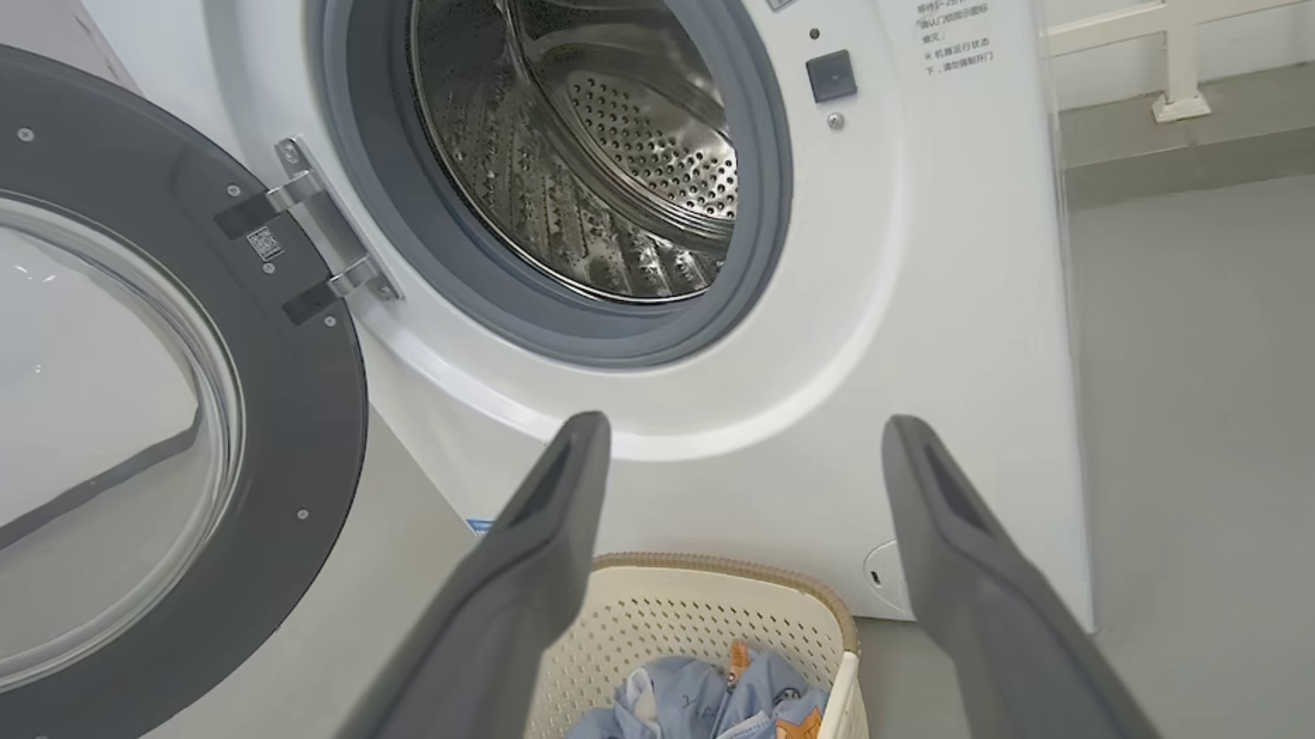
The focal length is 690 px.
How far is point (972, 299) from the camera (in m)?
0.366
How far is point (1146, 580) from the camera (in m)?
0.539
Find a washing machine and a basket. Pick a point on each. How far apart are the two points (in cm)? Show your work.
Washing machine: at (604, 66), depth ~ 70.6 cm
Basket: at (673, 601), depth ~ 58.0 cm
Difference across the image ~ 50.1 cm
Depth difference = 70.6 - 58.0 = 12.6 cm
Straight-line distance = sqrt(difference across the image**2 + depth difference**2) = sqrt(50.1**2 + 12.6**2) = 51.7 cm
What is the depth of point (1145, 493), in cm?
60.3
